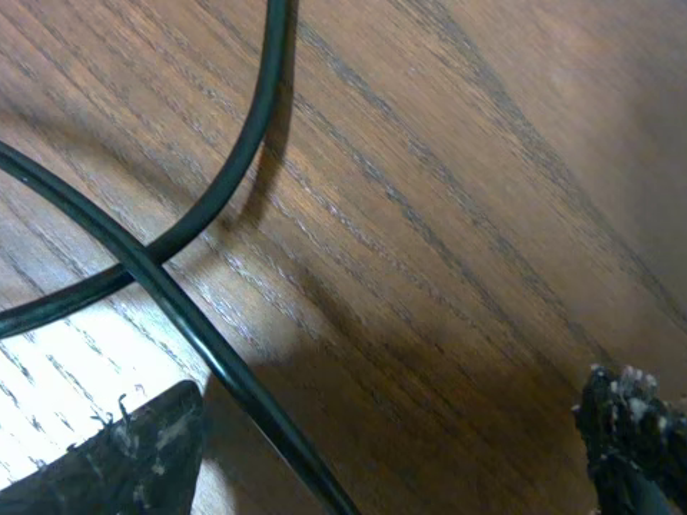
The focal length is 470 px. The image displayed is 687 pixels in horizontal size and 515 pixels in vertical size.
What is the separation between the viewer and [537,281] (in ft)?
0.333

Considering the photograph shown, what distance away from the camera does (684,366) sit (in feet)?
0.325

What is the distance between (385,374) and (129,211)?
6.7 centimetres

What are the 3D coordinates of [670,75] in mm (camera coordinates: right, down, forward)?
(77, -43, 102)

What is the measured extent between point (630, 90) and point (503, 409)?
0.079m

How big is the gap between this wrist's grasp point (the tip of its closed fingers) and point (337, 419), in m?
0.012

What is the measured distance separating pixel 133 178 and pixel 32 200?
0.075ft

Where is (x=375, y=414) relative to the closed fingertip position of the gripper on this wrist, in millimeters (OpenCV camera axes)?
(0, 0, 8)

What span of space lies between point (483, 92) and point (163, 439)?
0.311 ft

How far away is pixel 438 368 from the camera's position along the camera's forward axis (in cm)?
10.2

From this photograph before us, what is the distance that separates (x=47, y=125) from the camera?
0.108 metres

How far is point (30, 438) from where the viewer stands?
4.15 inches

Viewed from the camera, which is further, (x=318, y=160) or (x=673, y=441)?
(x=318, y=160)

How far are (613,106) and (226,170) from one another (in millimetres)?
89

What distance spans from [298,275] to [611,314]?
0.071m

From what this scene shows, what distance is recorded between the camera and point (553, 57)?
0.103 m

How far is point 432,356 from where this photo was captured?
10.2 cm

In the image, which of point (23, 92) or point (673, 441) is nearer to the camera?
point (673, 441)

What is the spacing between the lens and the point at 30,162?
0.107 m

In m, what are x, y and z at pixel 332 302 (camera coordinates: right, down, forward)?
(-0.002, 0.010, 0.104)

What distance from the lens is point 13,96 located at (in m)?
0.109

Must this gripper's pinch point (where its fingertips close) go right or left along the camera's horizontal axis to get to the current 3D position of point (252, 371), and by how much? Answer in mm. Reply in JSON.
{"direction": "left", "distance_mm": 27}

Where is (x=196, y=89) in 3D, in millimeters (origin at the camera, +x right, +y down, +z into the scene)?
(-33, -38, 107)
